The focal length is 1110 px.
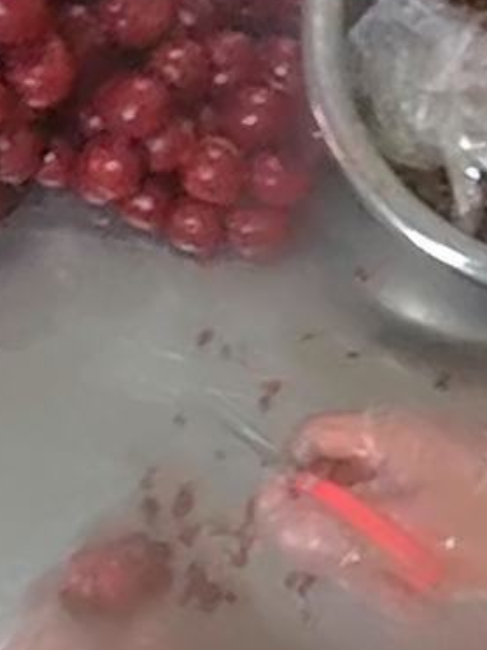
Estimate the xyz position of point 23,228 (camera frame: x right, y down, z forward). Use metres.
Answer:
(-0.129, -0.057, 0.663)

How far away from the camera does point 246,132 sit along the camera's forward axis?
0.636 metres

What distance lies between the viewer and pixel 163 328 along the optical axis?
2.106 feet

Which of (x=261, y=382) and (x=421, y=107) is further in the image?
(x=261, y=382)

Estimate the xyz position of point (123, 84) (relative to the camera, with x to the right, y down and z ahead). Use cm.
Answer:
(-6.5, -13.0, 61.1)

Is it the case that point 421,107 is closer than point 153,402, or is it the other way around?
point 421,107

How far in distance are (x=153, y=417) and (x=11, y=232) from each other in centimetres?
14.1

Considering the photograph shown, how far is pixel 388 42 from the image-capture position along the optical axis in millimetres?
596

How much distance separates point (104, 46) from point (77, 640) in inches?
12.29

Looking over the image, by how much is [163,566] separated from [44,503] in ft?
0.300

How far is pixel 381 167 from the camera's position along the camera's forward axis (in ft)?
1.849

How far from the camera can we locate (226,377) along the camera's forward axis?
64.1 cm

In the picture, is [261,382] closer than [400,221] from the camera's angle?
No

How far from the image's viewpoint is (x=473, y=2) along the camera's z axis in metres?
0.650

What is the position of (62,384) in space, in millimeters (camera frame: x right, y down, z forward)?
(-104, 34, 638)

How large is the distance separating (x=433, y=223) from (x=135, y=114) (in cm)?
17.0

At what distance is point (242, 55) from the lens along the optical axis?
0.640 metres

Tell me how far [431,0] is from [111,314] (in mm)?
247

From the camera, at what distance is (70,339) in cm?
64.1

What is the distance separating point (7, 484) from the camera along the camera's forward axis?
0.635 metres

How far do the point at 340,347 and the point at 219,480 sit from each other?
0.350ft
